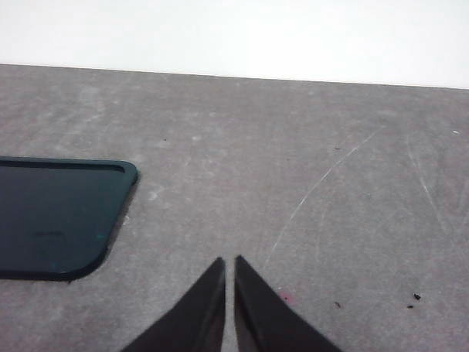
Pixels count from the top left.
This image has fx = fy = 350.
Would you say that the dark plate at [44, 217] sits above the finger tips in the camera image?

yes

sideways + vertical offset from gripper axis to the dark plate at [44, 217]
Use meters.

left 0.164 / down 0.068

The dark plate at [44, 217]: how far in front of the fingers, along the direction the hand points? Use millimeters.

177

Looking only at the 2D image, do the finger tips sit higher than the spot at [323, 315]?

yes

